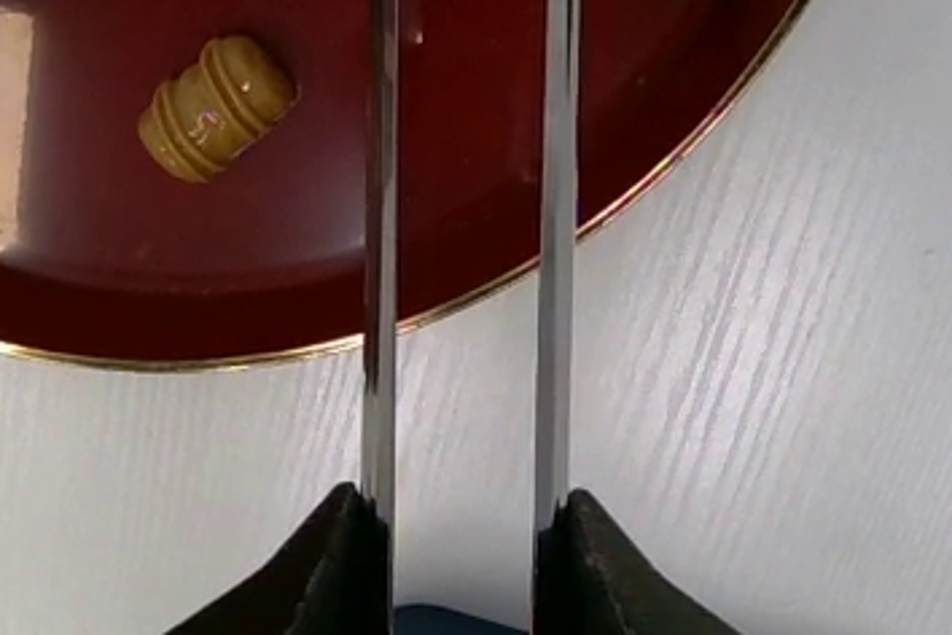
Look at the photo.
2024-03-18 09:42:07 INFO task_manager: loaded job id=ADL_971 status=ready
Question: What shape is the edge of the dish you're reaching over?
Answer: Curved, like an arc

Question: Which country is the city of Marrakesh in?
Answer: Morocco

Question: Depth reading at the light-brown barrel at (216, 108)? A rough figure will do.
Answer: 8 inches

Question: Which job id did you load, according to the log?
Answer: ADL_971

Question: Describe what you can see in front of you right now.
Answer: A dark red dish with a gold rim sits on a pale surface with a wood-grain texture, and a small tan, barrel-like object lies in it. Two long metallic gripper fingers with dark bases reach up through the middle of the view. A bit of something dark blue shows at the bottom edge.

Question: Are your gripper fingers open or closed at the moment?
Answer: They are open, with a gap between them.

